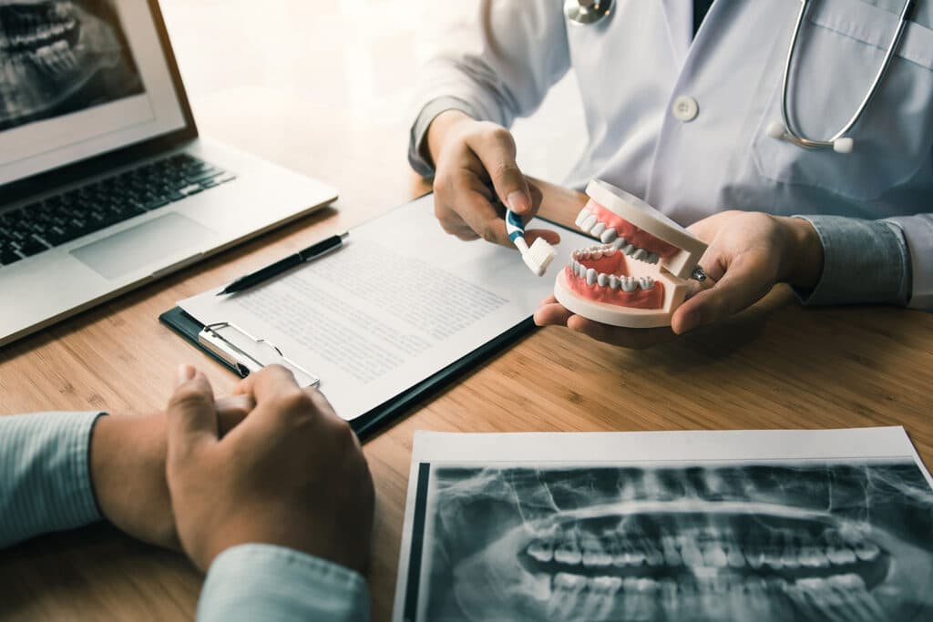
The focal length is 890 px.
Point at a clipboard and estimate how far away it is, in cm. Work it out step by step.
Pixel: (410, 389)
Edge pixels: (182, 337), (589, 239)
Size in the image = √((589 - 182)² + (337 - 239)²) = 419 px
Real size ≈ 25.7 cm
Distance from the camera = focal length × real size / size in the image = 890 × 25.7 / 419 = 54.6 cm
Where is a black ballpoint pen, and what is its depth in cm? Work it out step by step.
Pixel: (285, 264)
Edge pixels: (218, 295), (349, 234)
Size in the image = √((349 - 218)² + (295 - 234)²) = 145 px
Real size ≈ 10.2 cm
Distance from the camera = focal length × real size / size in the image = 890 × 10.2 / 145 = 62.6 cm
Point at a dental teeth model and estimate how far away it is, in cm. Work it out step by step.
Pixel: (627, 261)
Edge pixels: (627, 324), (629, 194)
Size in the image = √((629 - 627)² + (324 - 194)²) = 130 px
Real size ≈ 7.6 cm
Distance from the camera = focal length × real size / size in the image = 890 × 7.6 / 130 = 52.0 cm
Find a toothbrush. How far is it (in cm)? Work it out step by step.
Pixel: (536, 249)
Edge pixels: (506, 209), (547, 270)
Size in the image = √((547 - 506)² + (270 - 209)²) = 73 px
Real size ≈ 4.5 cm
Distance from the camera = focal length × real size / size in the image = 890 × 4.5 / 73 = 54.9 cm
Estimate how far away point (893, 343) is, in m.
0.553
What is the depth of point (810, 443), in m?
0.479
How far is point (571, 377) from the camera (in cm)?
53.2
